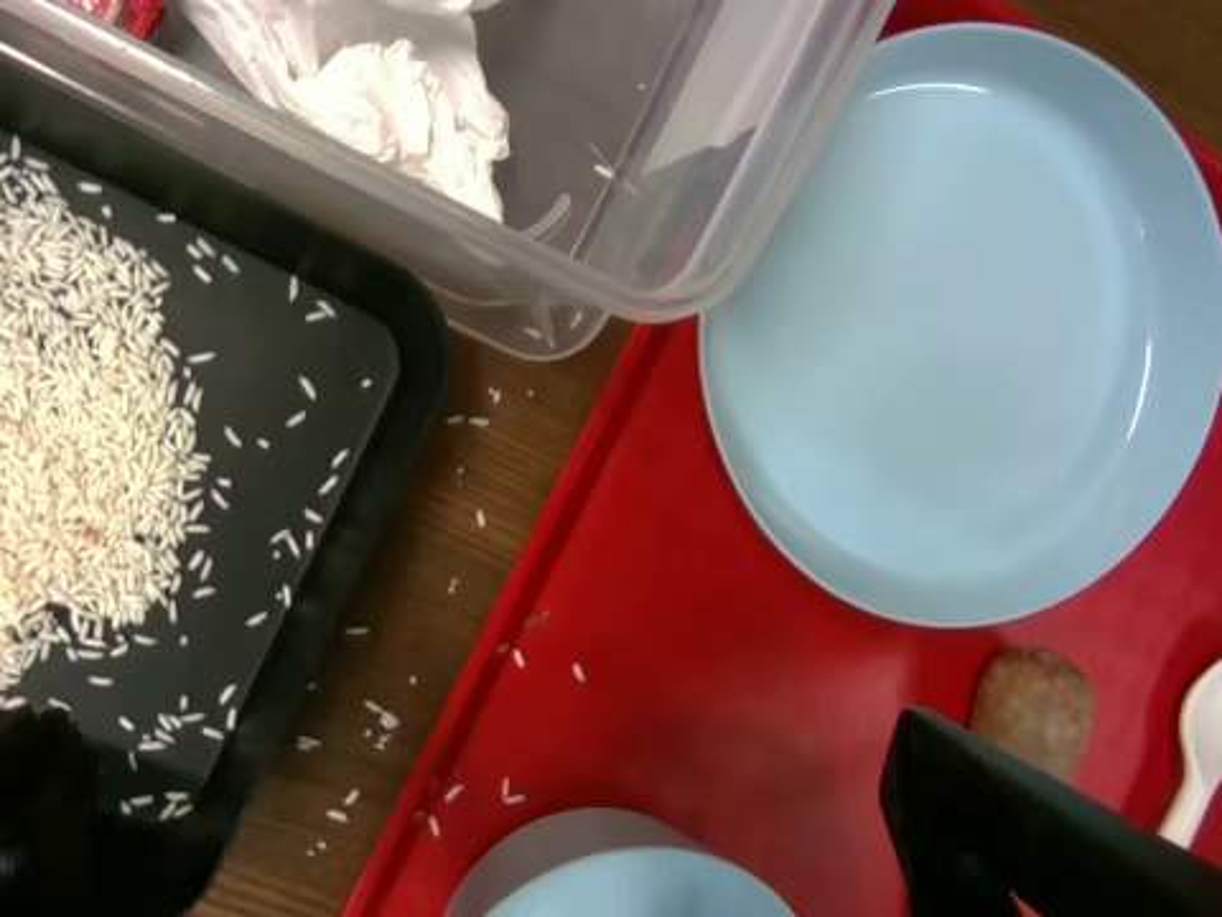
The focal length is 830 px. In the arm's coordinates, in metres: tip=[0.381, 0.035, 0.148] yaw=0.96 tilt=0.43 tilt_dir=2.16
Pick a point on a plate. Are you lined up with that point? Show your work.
Plate: pixel (961, 306)
Going straight down, the gripper lands at: (399, 543)
Error right in the image ≈ 0.185 m
Error up in the image ≈ 0.077 m
Image right, in the arm's axes = (cos(yaw), sin(yaw)) = (cos(0.96), sin(0.96)) = (0.574, 0.819)
Image up, in the arm's axes = (-sin(yaw), cos(yaw)) = (-0.819, 0.574)
Move = error right × image right + error up × image up = 0.185 × (0.574, 0.819) + 0.077 × (-0.819, 0.574) = (0.043, 0.196) m
New position = tip + move = (0.381, 0.035) + (0.043, 0.196) = (0.424, 0.231) m
Length of the move = √(0.043² + 0.196²) = 0.201 m
Lined up (within 0.02 m)? 0.201 ≥ 0.02, so no
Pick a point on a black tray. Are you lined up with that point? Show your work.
Black tray: pixel (400, 457)
Going straight down, the gripper lands at: (399, 543)
Error right in the image ≈ 0.000 m
Error up in the image ≈ 0.027 m
Image right, in the arm's axes = (cos(yaw), sin(yaw)) = (cos(0.96), sin(0.96)) = (0.574, 0.819)
Image up, in the arm's axes = (-sin(yaw), cos(yaw)) = (-0.819, 0.574)
Move = error right × image right + error up × image up = 0.000 × (0.574, 0.819) + 0.027 × (-0.819, 0.574) = (-0.022, 0.015) m
New position = tip + move = (0.381, 0.035) + (-0.022, 0.015) = (0.359, 0.050) m
Length of the move = √((-0.022)² + 0.015²) = 0.027 m
Lined up (within 0.02 m)? 0.027 ≥ 0.02, so no
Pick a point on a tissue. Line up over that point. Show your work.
Tissue: pixel (372, 92)
Going straight down, the gripper lands at: (399, 543)
Error right in the image ≈ -0.008 m
Error up in the image ≈ 0.124 m
Image right, in the arm's axes = (cos(yaw), sin(yaw)) = (cos(0.96), sin(0.96)) = (0.574, 0.819)
Image up, in the arm's axes = (-sin(yaw), cos(yaw)) = (-0.819, 0.574)
Move = error right × image right + error up × image up = -0.008 × (0.574, 0.819) + 0.124 × (-0.819, 0.574) = (-0.106, 0.065) m
New position = tip + move = (0.381, 0.035) + (-0.106, 0.065) = (0.275, 0.100) m
Length of the move = √((-0.106)² + 0.065²) = 0.124 m
Lined up already (within 0.02 m)? 0.124 ≥ 0.02, so no
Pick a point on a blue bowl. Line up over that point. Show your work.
Blue bowl: pixel (619, 872)
Going straight down, the gripper lands at: (399, 543)
Error right in the image ≈ 0.058 m
Error up in the image ≈ -0.085 m
Image right, in the arm's axes = (cos(yaw), sin(yaw)) = (cos(0.96), sin(0.96)) = (0.574, 0.819)
Image up, in the arm's axes = (-sin(yaw), cos(yaw)) = (-0.819, 0.574)
Move = error right × image right + error up × image up = 0.058 × (0.574, 0.819) + (-0.085) × (-0.819, 0.574) = (0.103, -0.001) m
New position = tip + move = (0.381, 0.035) + (0.103, -0.001) = (0.484, 0.034) m
Length of the move = √(0.103² + (-0.001)²) = 0.103 m
Lined up already (within 0.02 m)? 0.103 ≥ 0.02, so no
